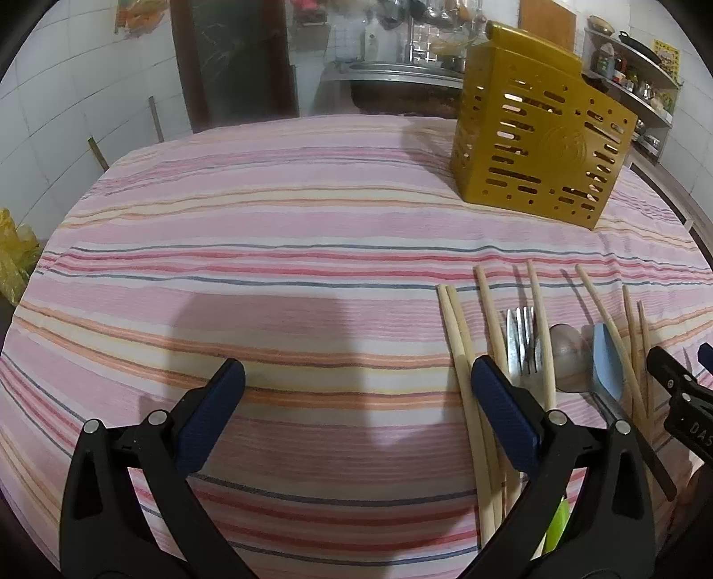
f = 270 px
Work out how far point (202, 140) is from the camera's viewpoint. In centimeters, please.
29.7

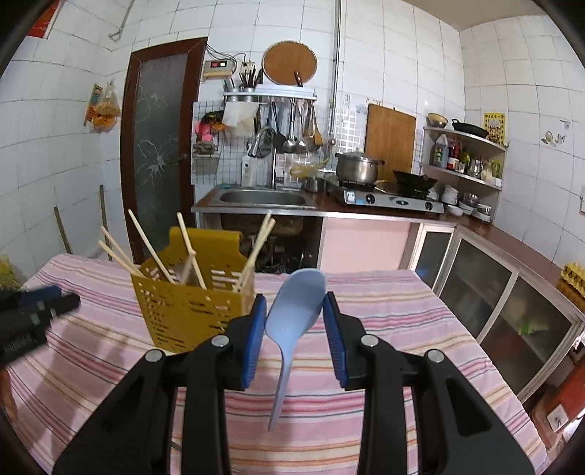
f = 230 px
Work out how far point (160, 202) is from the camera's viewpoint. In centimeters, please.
149.5

